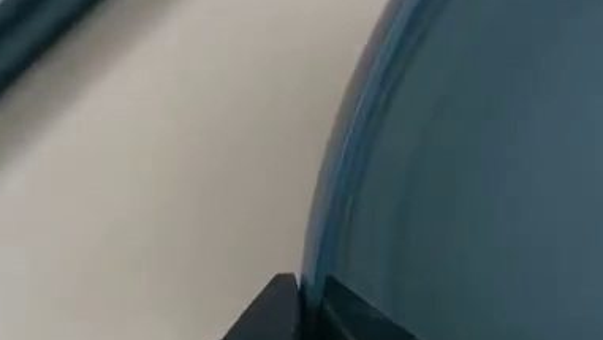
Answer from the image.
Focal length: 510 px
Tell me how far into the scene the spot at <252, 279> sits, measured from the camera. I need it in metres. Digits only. 0.224
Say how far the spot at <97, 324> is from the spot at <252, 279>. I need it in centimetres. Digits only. 7.0
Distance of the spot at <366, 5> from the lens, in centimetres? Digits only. 24.3
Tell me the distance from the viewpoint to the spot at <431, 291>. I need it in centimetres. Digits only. 13.1
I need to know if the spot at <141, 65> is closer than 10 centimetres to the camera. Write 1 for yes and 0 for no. 0
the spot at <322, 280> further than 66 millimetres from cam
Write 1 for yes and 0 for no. 1
